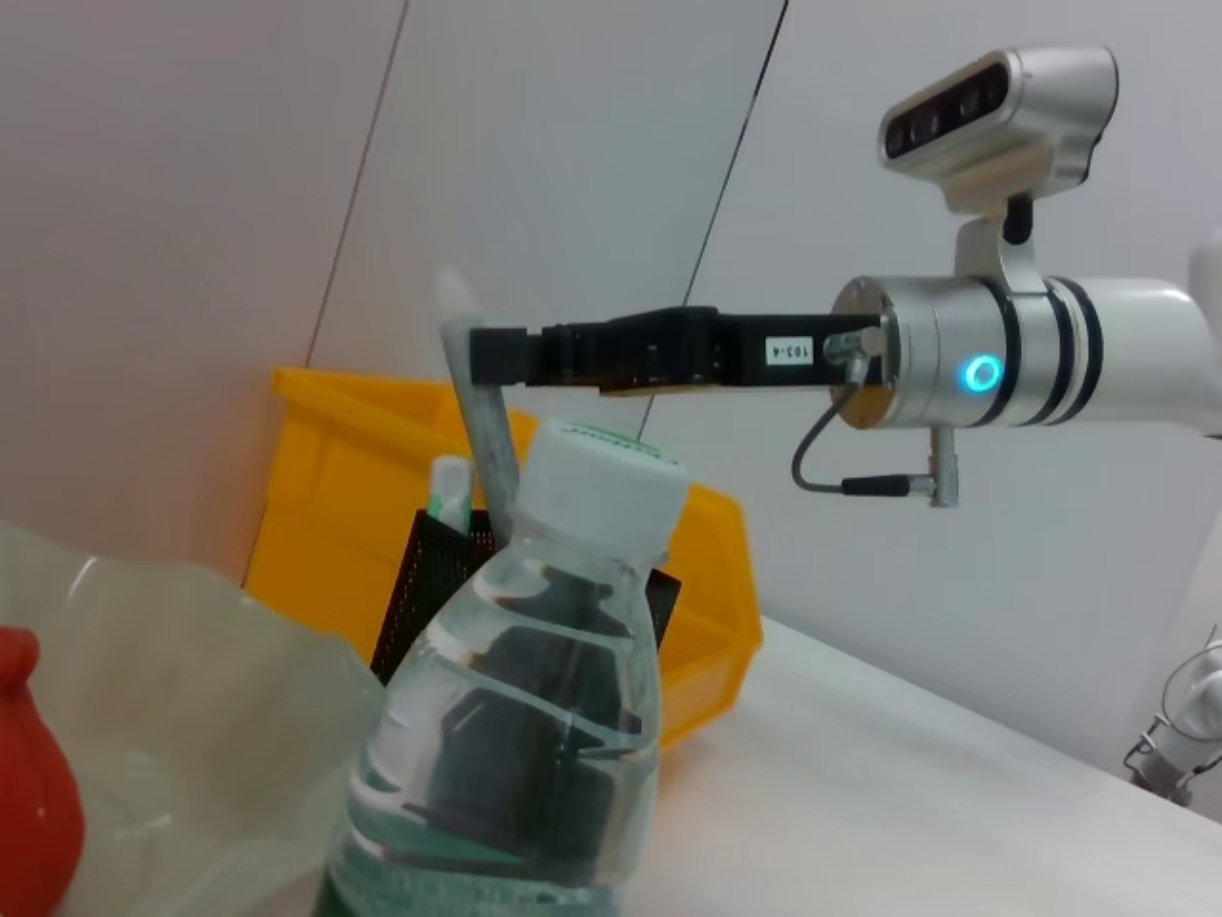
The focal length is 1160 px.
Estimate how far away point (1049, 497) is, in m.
0.81
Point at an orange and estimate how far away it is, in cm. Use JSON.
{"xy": [29, 791], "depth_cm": 28.3}
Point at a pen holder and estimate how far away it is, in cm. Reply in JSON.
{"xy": [430, 575], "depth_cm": 40.2}
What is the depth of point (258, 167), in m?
0.49
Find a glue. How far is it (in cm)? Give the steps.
Pixel: (449, 488)
Opposite edges: (447, 525), (453, 456)
Size in pixels = √((453 − 447)² + (525 − 456)²) = 69 px
Actual size ≈ 2.4 cm
Distance from the camera = focal length × actual size ÷ size in pixels = 1160 × 2.4 ÷ 69 = 40.3 cm
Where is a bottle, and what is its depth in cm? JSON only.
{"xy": [537, 709], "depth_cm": 21.3}
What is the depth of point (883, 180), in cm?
85.7
